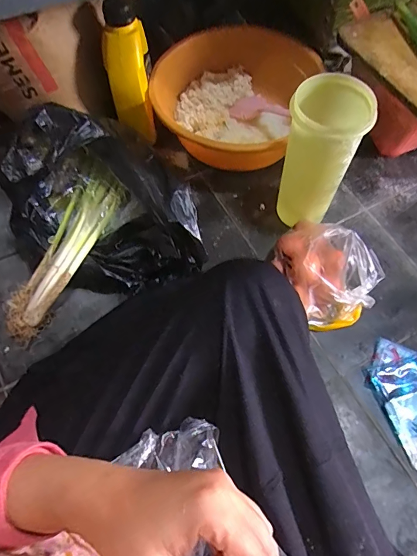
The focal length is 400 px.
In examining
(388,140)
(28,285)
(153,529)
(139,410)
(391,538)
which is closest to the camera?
(153,529)

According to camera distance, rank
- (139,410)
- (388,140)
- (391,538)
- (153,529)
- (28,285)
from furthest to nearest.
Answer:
(388,140), (28,285), (391,538), (139,410), (153,529)

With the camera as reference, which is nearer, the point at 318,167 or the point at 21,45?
the point at 318,167

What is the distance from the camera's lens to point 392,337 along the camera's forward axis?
552mm

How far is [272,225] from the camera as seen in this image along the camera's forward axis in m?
0.640

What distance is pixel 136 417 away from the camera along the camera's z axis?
359 millimetres

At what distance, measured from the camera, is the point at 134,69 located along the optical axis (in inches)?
23.43

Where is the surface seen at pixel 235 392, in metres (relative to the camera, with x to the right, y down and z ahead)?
(0.024, 0.101, 0.352)

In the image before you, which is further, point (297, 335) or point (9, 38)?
point (9, 38)

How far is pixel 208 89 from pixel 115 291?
1.282 feet

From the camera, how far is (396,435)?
499 millimetres

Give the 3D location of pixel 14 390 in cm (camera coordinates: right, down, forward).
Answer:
(-25.5, 14.8, 52.5)

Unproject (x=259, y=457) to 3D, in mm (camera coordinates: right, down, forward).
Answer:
(43, 153, 338)

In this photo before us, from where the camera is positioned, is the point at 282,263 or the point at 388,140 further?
the point at 388,140

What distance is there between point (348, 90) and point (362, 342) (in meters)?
0.325

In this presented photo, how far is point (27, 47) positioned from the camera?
1.838 feet

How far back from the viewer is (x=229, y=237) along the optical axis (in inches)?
24.73

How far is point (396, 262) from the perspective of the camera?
1.971ft

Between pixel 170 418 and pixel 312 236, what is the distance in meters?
0.297

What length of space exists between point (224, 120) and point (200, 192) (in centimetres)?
14.0

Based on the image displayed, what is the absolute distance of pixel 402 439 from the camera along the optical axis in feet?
1.626

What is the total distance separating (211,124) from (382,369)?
47.7 centimetres

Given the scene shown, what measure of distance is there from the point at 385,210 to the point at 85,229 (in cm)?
46.6
